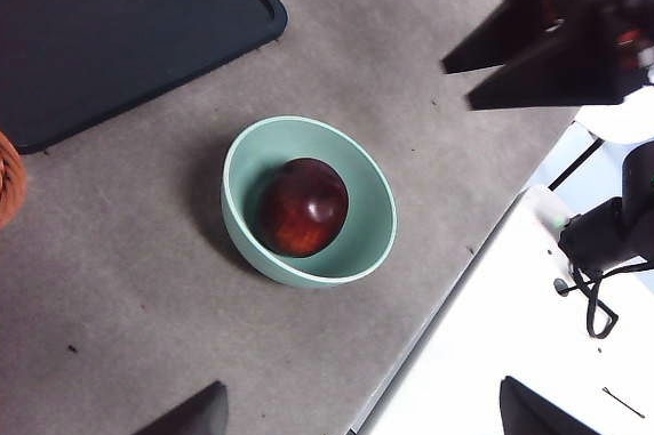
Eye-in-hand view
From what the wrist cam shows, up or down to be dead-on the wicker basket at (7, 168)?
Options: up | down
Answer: up
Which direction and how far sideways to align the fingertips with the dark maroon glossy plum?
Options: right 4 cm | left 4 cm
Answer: left 4 cm
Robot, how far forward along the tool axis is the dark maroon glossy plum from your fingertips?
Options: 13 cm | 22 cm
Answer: 22 cm
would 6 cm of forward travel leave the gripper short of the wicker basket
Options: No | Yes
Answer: Yes
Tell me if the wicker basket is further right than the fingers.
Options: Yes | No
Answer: No
